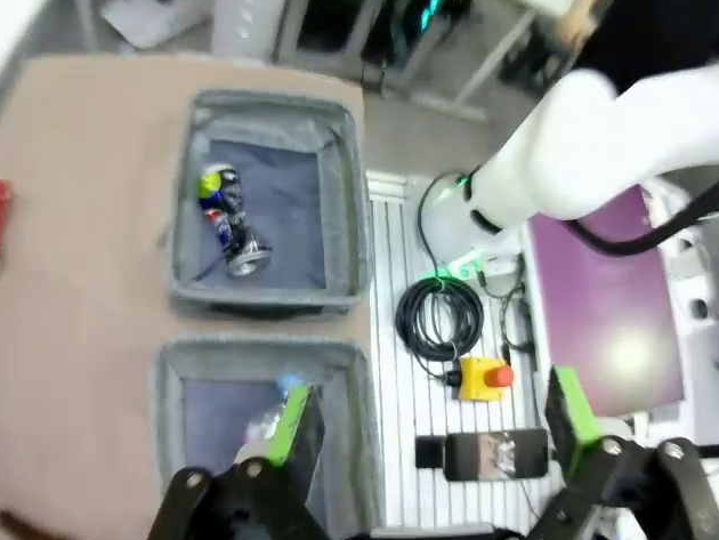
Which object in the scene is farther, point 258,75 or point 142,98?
point 258,75

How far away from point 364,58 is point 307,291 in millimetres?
1566

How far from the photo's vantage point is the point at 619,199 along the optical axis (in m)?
0.803

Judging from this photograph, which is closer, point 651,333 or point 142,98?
point 142,98

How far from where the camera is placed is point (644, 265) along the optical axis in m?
0.761

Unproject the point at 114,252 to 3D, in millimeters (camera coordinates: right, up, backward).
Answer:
(-301, 22, -448)

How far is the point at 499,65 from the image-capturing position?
2045 millimetres

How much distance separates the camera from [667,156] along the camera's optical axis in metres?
0.380

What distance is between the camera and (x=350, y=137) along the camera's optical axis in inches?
21.20

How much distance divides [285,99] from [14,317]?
1.486ft

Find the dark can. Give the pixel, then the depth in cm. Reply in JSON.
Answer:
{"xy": [226, 219], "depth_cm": 46.5}

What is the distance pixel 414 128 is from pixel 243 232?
1537 millimetres

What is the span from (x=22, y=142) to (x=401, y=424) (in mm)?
741

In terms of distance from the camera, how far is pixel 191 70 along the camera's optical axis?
56.5 cm

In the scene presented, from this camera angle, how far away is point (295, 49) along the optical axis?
1606mm

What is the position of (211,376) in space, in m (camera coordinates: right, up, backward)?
(-0.166, -0.119, -0.434)

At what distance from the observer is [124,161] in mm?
487

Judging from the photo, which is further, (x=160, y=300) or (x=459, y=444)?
(x=459, y=444)
